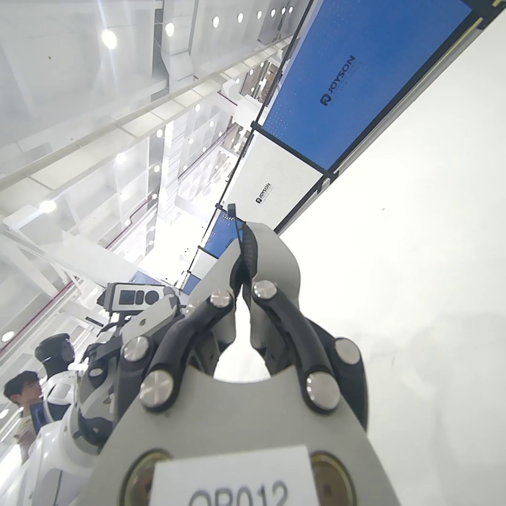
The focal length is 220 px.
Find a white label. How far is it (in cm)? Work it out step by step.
Position in the image: (276, 477)
Endpoints: (154, 475), (312, 475)
Span in pixels = 312 - 154 = 158 px
True span: about 3.2 cm
Depth = focal length * true span / span in pixels = 220 * 3.2 / 158 = 4.5 cm
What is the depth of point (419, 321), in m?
0.156
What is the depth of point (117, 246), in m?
4.832
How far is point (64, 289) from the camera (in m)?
4.227
